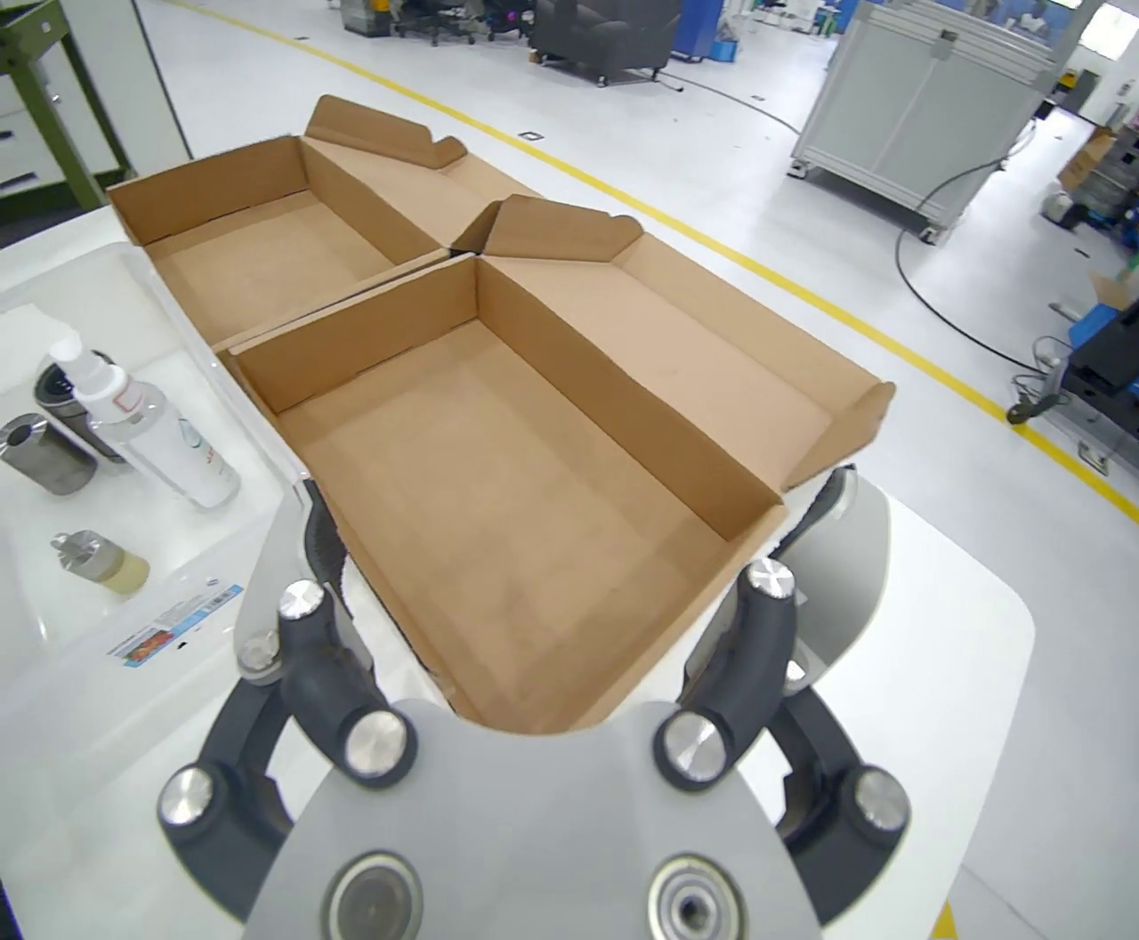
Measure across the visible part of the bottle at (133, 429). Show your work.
Actual size ≈ 4.0 cm
Edge pixels: (113, 449), (166, 398)
Size in the image = √((166 − 113)² + (449 − 398)²) = 74 px
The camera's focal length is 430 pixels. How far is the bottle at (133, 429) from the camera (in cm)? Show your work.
Depth = focal length × actual size ÷ size in the image = 430 × 4.0 ÷ 74 = 23.2 cm
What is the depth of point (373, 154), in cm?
55.3
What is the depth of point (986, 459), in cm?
124.3
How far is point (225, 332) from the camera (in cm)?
39.0
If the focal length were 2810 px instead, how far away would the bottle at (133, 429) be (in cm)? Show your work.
Depth = focal length × actual size ÷ size in the image = 2810 × 4.0 ÷ 74 = 151.9 cm
